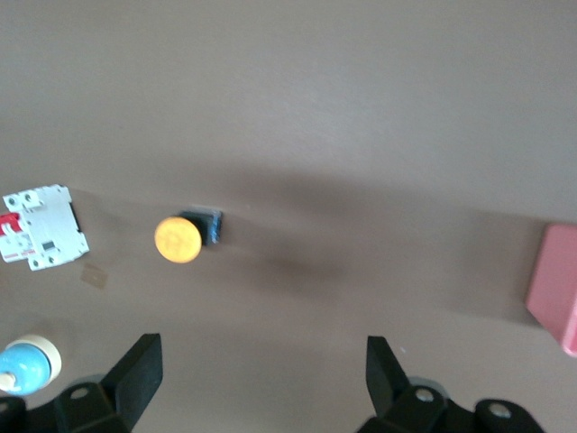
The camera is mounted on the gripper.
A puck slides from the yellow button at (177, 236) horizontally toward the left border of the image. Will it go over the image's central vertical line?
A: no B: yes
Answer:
A: no
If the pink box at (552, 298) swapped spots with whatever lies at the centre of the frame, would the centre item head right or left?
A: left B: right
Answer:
B: right
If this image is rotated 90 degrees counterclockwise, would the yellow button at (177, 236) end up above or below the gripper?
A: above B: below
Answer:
B: below
